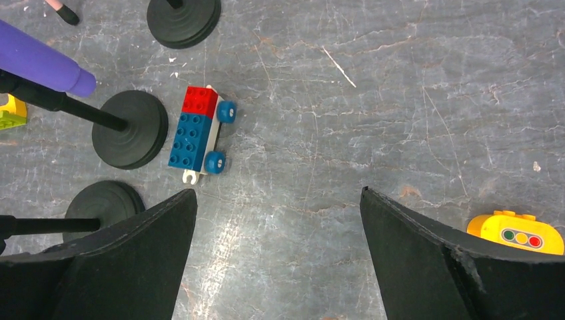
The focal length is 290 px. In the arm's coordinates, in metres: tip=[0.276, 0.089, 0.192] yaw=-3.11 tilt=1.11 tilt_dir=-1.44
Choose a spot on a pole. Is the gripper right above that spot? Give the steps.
Pole: pixel (52, 100)
Where the gripper would land: (313, 210)
Gap right in the image ≈ -0.236 m
Gap up in the image ≈ 0.101 m
Image right, in the arm's axes = (cos(yaw), sin(yaw)) = (cos(-3.11), sin(-3.11)) = (-1.000, -0.032)
Image up, in the arm's axes = (-sin(yaw), cos(yaw)) = (0.032, -1.000)
Move = gap right * image right + gap up * image up = -0.236 * (-1.000, -0.032) + 0.101 * (0.032, -1.000) = (0.239, -0.093) m
Target = tip + move = (0.276, 0.089) + (0.239, -0.093) = (0.515, -0.004) m
Length of the move = sqrt(0.239^2 + (-0.093)^2) = 0.256 m
Lined up (within 0.02 m)? 0.256 >= 0.02, so no
